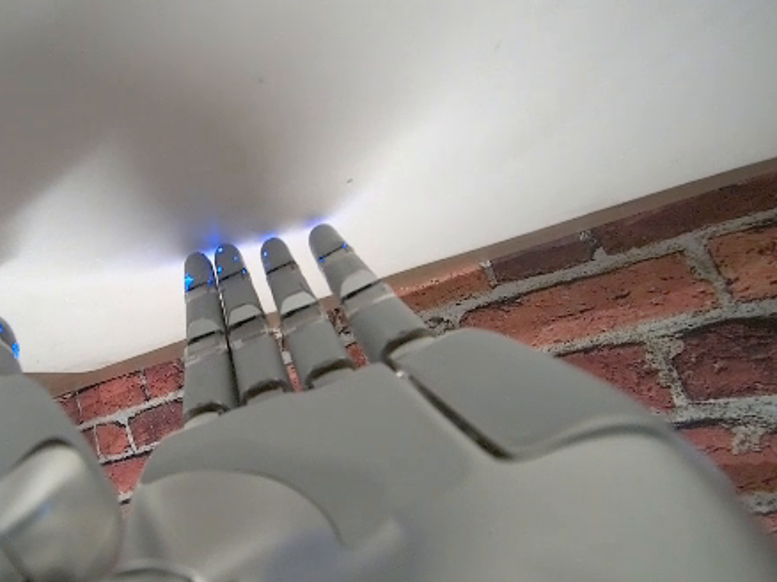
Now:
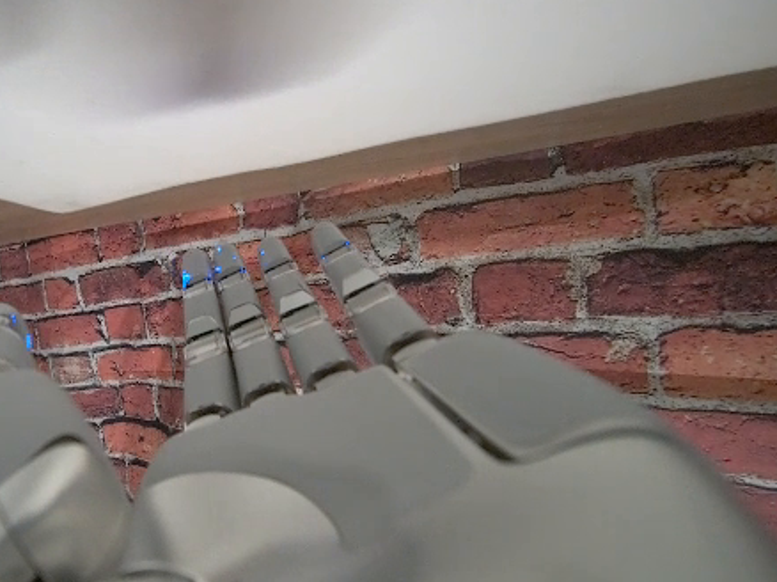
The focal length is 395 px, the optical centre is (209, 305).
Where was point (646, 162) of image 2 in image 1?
[691, 231]
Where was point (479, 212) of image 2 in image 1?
[525, 304]
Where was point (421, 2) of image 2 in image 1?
[417, 185]
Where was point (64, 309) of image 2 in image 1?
[116, 454]
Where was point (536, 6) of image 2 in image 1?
[526, 165]
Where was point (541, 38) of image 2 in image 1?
[540, 180]
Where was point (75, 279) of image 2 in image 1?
[124, 422]
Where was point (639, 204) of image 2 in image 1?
[701, 275]
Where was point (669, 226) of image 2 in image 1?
[746, 292]
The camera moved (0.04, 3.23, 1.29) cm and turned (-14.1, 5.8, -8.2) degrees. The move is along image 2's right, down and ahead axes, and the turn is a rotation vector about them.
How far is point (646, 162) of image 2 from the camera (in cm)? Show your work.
Same point in image 1: (691, 231)
Lens distortion: small, but non-square pixels can throw off triangulation
Depth by eye ≈ 38.1 cm
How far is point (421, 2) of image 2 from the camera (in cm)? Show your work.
Same point in image 1: (417, 185)
Lens distortion: small, but non-square pixels can throw off triangulation
Depth by eye ≈ 16.1 cm
